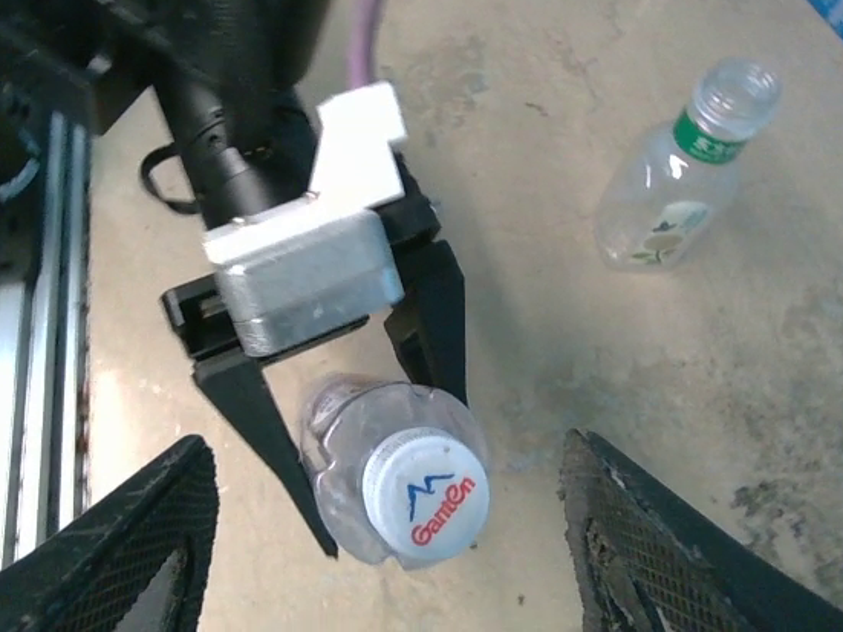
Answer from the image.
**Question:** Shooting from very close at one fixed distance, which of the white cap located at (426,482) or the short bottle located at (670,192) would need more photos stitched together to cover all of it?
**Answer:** The short bottle

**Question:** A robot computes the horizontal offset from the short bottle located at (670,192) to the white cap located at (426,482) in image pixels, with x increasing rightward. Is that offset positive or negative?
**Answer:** Negative

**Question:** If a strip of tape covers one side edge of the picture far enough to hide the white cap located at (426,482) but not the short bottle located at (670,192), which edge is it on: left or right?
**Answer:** Left

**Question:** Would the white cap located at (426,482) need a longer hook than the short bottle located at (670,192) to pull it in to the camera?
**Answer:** No

